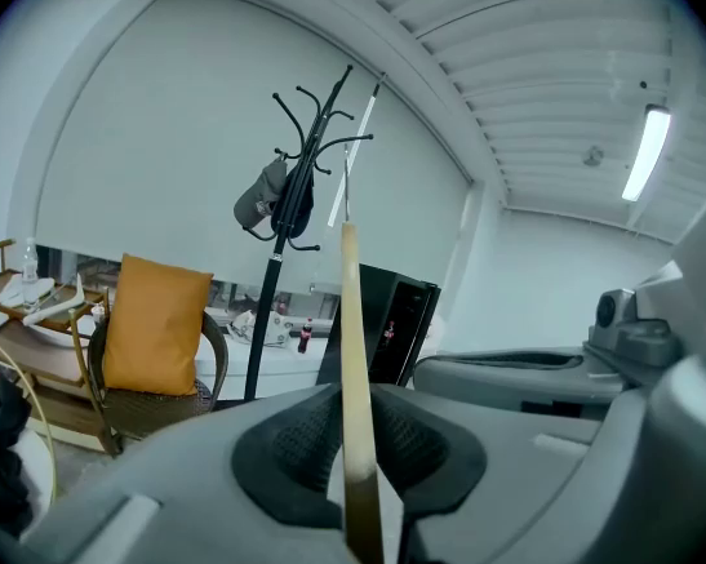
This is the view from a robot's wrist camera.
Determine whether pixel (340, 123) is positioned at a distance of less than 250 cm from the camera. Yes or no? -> yes
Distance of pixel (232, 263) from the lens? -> 97 cm
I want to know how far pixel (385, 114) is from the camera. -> 131 cm
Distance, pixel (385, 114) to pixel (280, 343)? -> 192 cm
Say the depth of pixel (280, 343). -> 117 cm
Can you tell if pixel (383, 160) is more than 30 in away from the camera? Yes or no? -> yes
